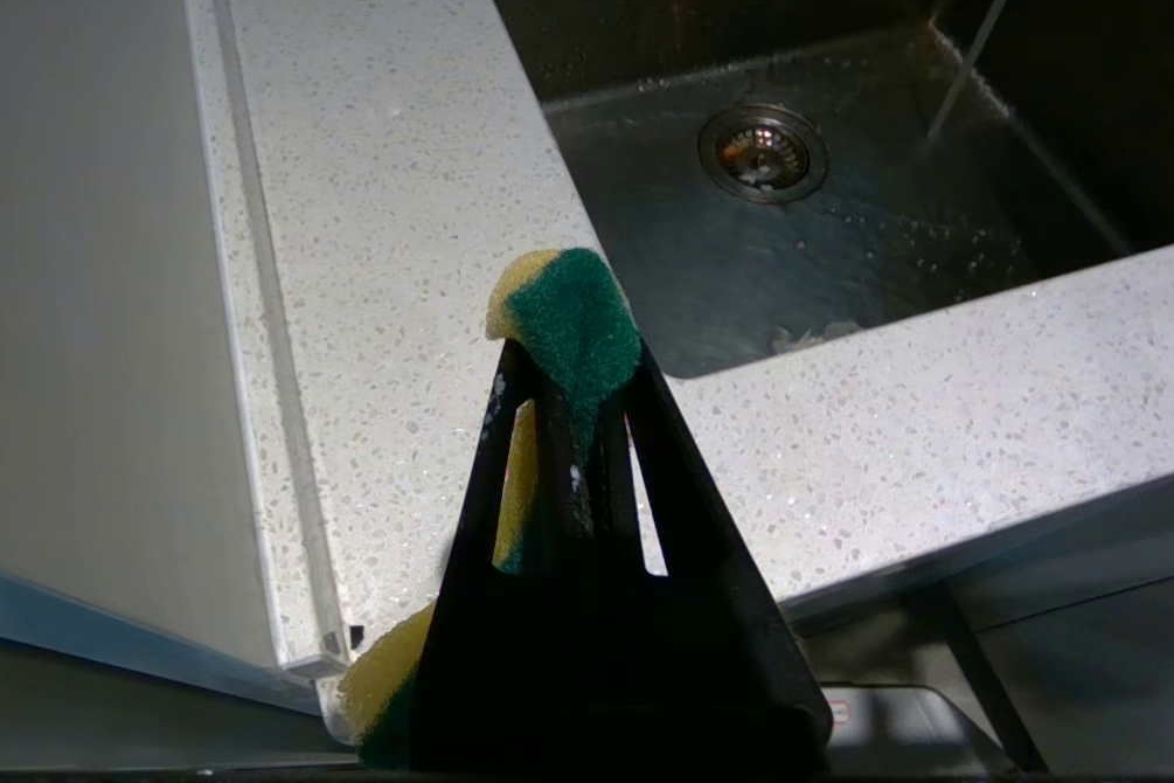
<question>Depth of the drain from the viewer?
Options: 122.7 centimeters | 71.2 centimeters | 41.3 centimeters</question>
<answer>71.2 centimeters</answer>
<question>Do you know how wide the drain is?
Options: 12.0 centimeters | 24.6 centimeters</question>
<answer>12.0 centimeters</answer>
